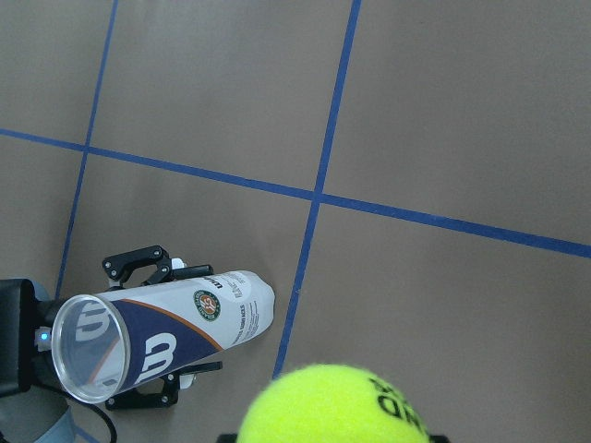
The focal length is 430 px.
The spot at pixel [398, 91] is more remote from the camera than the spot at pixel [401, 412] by 0.301 m.
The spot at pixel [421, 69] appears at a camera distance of 0.411 m.
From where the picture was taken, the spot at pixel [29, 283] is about 0.343 m away.
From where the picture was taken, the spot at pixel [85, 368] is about 0.319 m away.
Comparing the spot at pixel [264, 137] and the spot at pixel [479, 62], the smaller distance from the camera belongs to the spot at pixel [479, 62].
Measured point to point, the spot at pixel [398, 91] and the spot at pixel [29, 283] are 0.372 m apart.
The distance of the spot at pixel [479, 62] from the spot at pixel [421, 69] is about 0.052 m.
